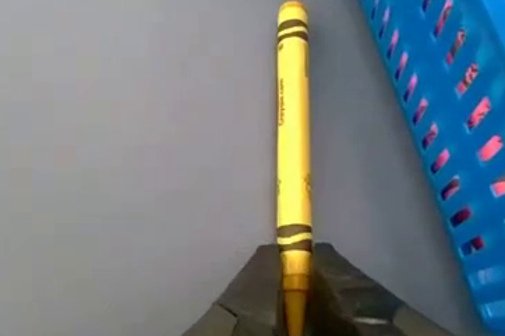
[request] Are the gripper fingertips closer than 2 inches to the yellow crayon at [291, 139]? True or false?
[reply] true
